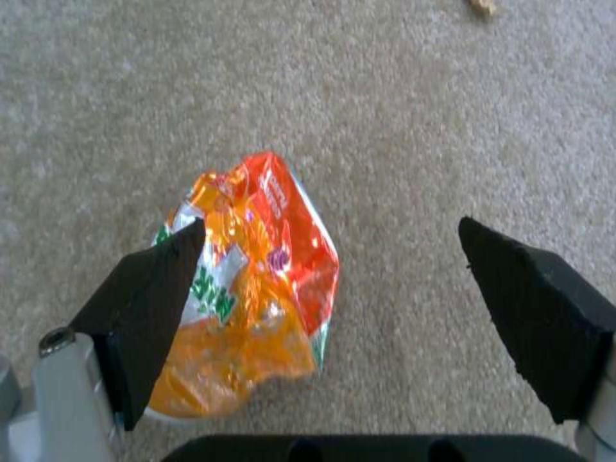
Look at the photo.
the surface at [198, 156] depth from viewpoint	7 in
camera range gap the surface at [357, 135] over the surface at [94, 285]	2 in
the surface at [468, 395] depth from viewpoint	6 in
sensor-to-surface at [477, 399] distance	6 in
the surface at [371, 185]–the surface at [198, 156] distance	4 in
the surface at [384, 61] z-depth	9 in
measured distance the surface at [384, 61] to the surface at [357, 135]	2 in
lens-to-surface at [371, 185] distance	7 in
